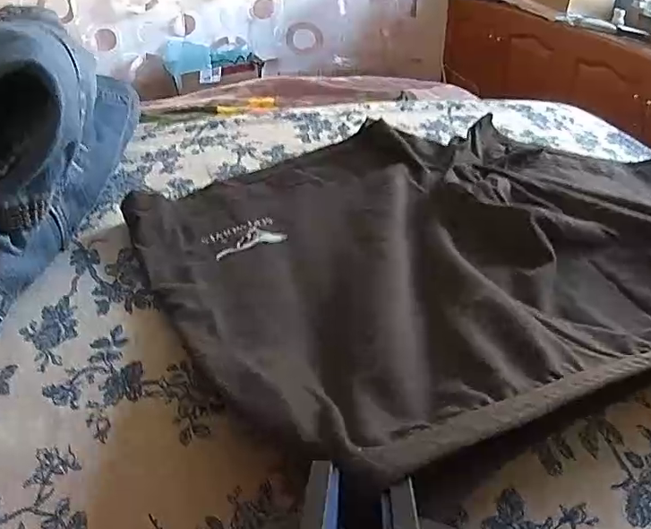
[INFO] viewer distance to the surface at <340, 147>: 0.38 metres
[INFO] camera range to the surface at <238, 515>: 0.16 metres
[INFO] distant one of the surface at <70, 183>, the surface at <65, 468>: The surface at <70, 183>
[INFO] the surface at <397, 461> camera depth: 0.14 metres
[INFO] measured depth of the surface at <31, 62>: 0.16 metres
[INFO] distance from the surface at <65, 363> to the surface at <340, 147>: 0.24 metres
